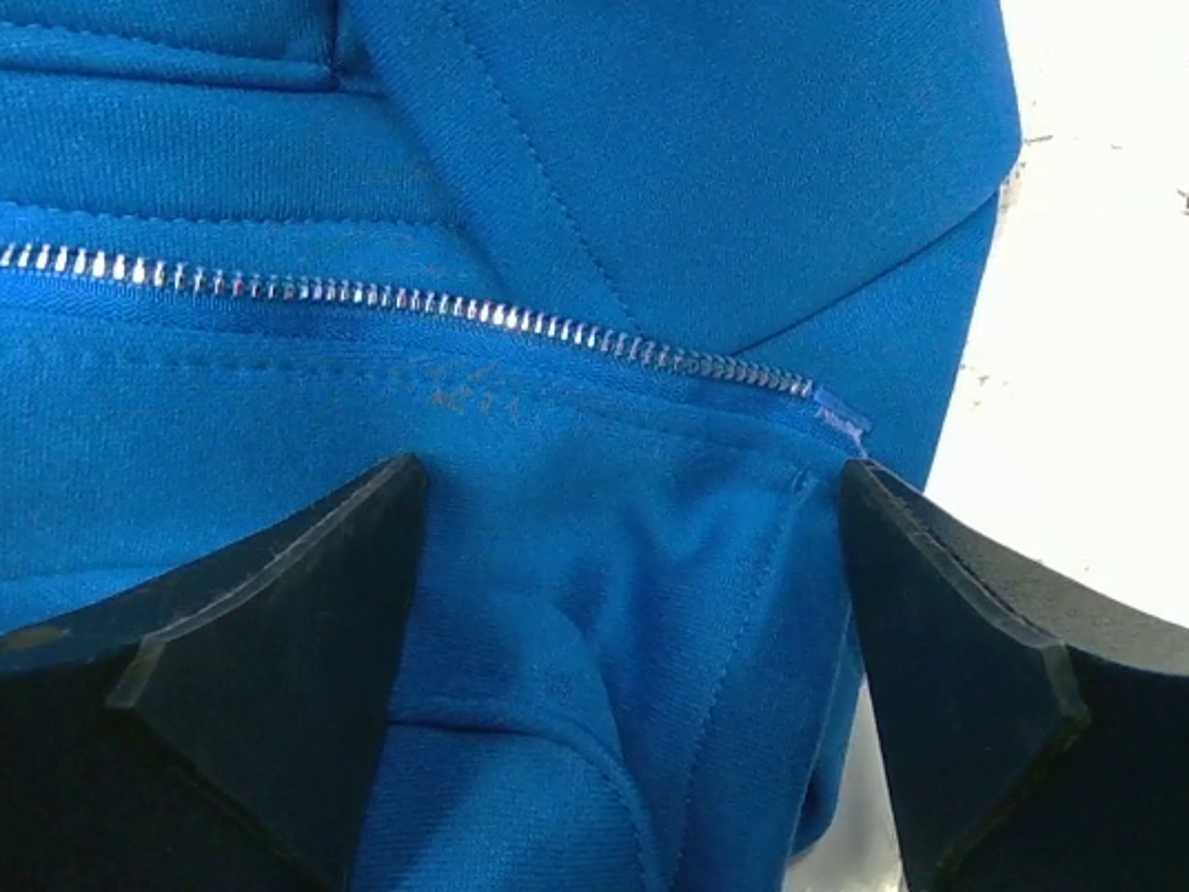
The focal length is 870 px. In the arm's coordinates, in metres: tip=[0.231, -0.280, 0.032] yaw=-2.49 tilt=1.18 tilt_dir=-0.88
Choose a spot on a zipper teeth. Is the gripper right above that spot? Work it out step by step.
Zipper teeth: pixel (89, 265)
Where the gripper would land: (631, 480)
Offset right in the picture: about -0.071 m
Offset up in the picture: about 0.024 m
Picture right, in the arm's axes = (cos(yaw), sin(yaw)) = (cos(-2.49), sin(-2.49)) = (-0.795, -0.606)
Picture up, in the arm's axes = (-sin(yaw), cos(yaw)) = (0.606, -0.795)
Move = offset right * picture right + offset up * picture up = -0.071 * (-0.795, -0.606) + 0.024 * (0.606, -0.795) = (0.071, 0.024) m
Target = tip + move = (0.231, -0.280) + (0.071, 0.024) = (0.302, -0.256) m
Length of the move = sqrt(0.071^2 + 0.024^2) = 0.075 m
Lined up (within 0.02 m)? 0.075 >= 0.02, so no
